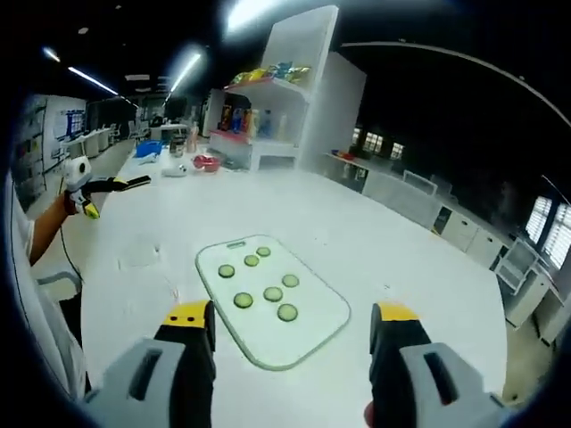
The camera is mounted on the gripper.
the point at (400, 359) to the point at (355, 283) dist (inches): 13.9
far object the point at (228, 294) vs the point at (367, 129): point at (367, 129)
more distant: the point at (355, 283) or the point at (198, 308): point at (355, 283)
range to the point at (222, 263) (inches): 13.5
deeper of the point at (244, 218) and the point at (400, 359): point at (244, 218)
